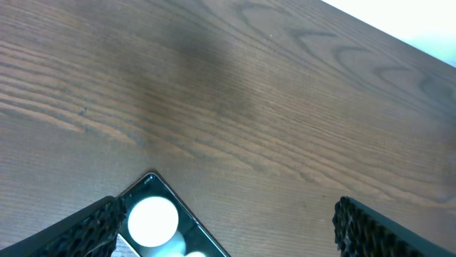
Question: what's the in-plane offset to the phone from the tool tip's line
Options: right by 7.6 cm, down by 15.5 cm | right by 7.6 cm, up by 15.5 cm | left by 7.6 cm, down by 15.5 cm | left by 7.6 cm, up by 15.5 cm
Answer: left by 7.6 cm, down by 15.5 cm

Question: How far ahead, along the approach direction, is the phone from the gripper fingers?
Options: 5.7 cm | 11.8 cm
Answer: 11.8 cm

